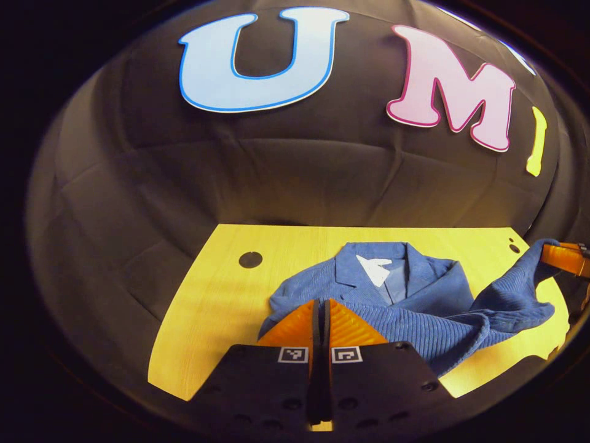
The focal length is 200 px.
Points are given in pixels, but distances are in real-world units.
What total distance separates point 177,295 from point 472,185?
0.760 meters

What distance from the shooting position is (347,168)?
393 millimetres

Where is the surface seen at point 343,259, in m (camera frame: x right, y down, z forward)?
(0.102, 0.093, 0.401)

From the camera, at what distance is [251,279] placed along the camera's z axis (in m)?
0.374

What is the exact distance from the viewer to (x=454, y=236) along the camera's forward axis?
439mm

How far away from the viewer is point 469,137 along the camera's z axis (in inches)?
10.47

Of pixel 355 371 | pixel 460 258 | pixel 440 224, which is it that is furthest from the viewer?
pixel 440 224

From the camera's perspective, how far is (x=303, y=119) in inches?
12.63

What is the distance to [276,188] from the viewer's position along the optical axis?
45.1cm

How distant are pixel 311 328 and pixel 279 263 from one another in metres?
0.321

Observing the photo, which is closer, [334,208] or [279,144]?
[279,144]

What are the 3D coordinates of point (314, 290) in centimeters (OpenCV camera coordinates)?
(3.4, 14.6, 34.6)

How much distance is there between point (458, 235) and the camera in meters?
0.440

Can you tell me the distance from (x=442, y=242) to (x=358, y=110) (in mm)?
439

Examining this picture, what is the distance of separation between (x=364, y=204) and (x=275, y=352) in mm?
444

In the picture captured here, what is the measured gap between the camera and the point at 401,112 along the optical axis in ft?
0.912

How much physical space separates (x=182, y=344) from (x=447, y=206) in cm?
70.0

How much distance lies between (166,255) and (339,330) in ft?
2.320

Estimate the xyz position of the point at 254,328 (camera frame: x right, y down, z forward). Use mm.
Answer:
(-72, 196, 274)

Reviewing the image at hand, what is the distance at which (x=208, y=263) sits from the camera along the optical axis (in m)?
0.414

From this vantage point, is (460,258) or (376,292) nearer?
(376,292)

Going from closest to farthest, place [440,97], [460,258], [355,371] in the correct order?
[355,371] → [440,97] → [460,258]

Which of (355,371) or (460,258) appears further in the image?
(460,258)
